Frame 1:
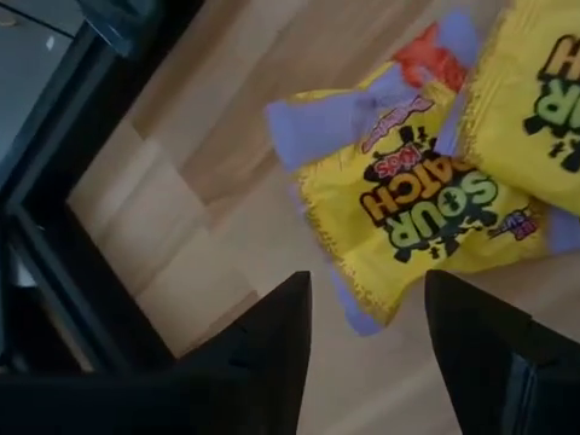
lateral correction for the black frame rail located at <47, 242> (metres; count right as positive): -0.128
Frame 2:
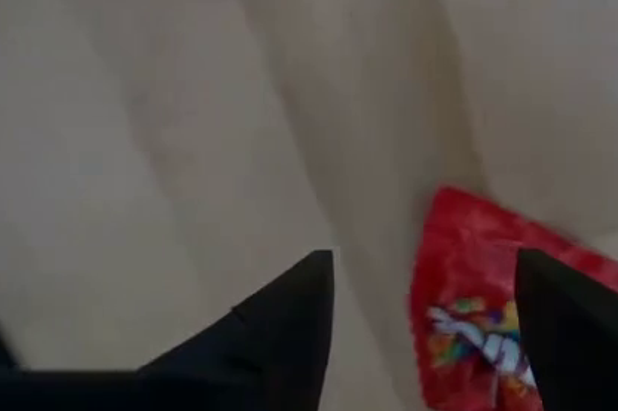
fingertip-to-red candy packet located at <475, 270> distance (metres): 0.024
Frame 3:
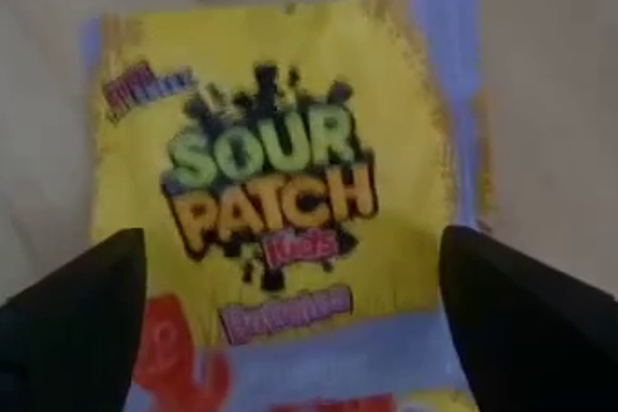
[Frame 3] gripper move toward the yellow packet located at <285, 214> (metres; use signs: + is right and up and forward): [0.000, 0.007, 0.000]
